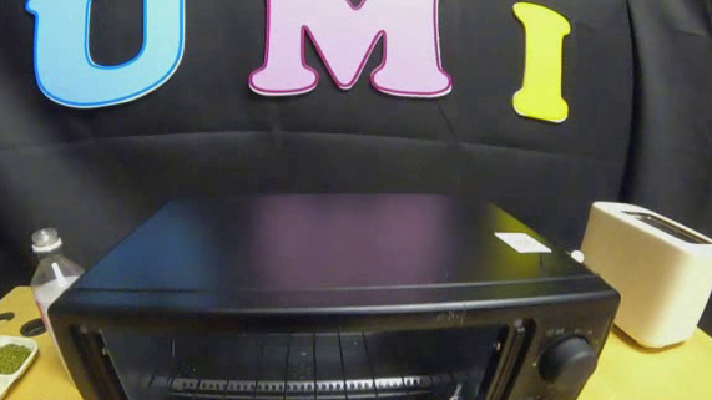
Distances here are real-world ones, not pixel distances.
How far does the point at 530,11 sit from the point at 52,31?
913 mm

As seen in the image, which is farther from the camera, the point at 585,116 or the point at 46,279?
the point at 585,116

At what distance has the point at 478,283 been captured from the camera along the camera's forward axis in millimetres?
211

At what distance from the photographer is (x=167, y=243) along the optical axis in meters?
0.26

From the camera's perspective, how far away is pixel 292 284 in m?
0.20

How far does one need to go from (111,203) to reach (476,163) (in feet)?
2.24

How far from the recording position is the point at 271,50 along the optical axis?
0.64 meters

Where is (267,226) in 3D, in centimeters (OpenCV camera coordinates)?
(-6.5, 2.1, 29.4)

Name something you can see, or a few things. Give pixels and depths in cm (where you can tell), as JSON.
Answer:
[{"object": "cream-coloured slot toaster", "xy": [654, 273], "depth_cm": 41.4}, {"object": "wire rack", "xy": [298, 385]}, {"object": "clear plastic bottle", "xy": [52, 273]}]

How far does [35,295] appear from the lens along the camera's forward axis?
0.956 ft

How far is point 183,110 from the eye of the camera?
0.63 meters

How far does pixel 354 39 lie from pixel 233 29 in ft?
0.67

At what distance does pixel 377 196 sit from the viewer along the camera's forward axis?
38.9cm

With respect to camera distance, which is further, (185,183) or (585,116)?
(585,116)

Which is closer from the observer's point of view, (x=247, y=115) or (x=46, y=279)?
(x=46, y=279)

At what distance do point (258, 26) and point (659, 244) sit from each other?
69.4 centimetres

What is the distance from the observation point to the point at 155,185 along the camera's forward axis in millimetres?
649

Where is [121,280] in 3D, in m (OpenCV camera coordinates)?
(-0.131, 0.048, 0.197)
